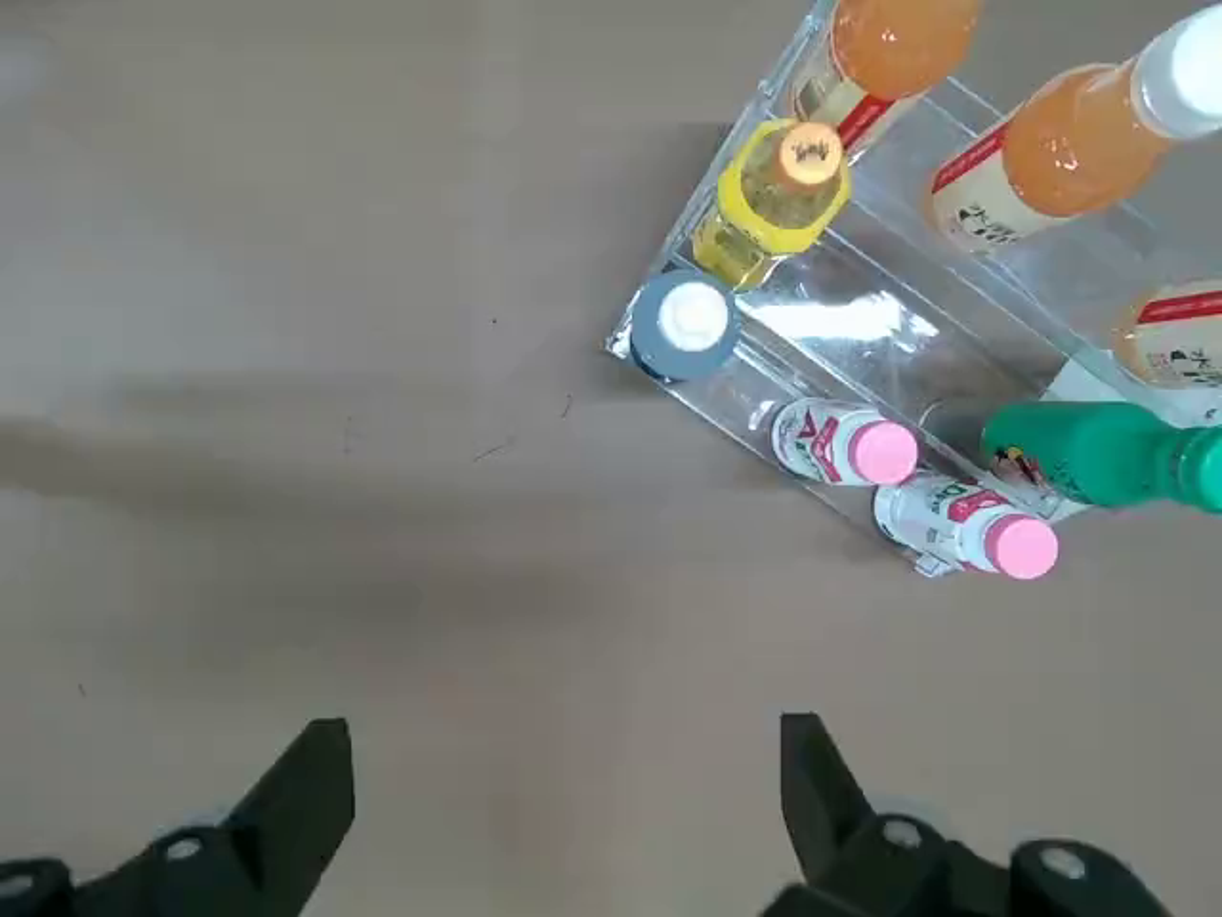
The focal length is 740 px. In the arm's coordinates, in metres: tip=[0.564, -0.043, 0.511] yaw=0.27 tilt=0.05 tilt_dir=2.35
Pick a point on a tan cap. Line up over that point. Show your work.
Tan cap: pixel (812, 151)
Going straight down, the gripper lands at: (619, 480)
Offset right in the picture ≈ 0.095 m
Offset up in the picture ≈ 0.179 m
Picture right, in the arm's axes = (cos(yaw), sin(yaw)) = (cos(0.27), sin(0.27)) = (0.964, 0.267)
Picture up, in the arm's axes = (-sin(yaw), cos(yaw)) = (-0.267, 0.964)
Move = offset right × picture right + offset up × picture up = 0.095 × (0.964, 0.267) + 0.179 × (-0.267, 0.964) = (0.044, 0.198) m
New position = tip + move = (0.564, -0.043) + (0.044, 0.198) = (0.608, 0.155) m
Distance to move = √(0.044² + 0.198²) = 0.203 m
Lined up before moving (within 0.02 m)? 0.203 ≥ 0.02, so no
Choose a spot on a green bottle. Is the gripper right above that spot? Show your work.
Green bottle: pixel (1104, 453)
Going straight down, the gripper lands at: (619, 480)
Offset right in the picture ≈ 0.286 m
Offset up in the picture ≈ 0.035 m
Picture right, in the arm's axes = (cos(yaw), sin(yaw)) = (cos(0.27), sin(0.27)) = (0.964, 0.267)
Picture up, in the arm's axes = (-sin(yaw), cos(yaw)) = (-0.267, 0.964)
Move = offset right × picture right + offset up × picture up = 0.286 × (0.964, 0.267) + 0.035 × (-0.267, 0.964) = (0.266, 0.110) m
New position = tip + move = (0.564, -0.043) + (0.266, 0.110) = (0.830, 0.067) m
Distance to move = √(0.266² + 0.110²) = 0.288 m
Lined up (within 0.02 m)? 0.288 ≥ 0.02, so no
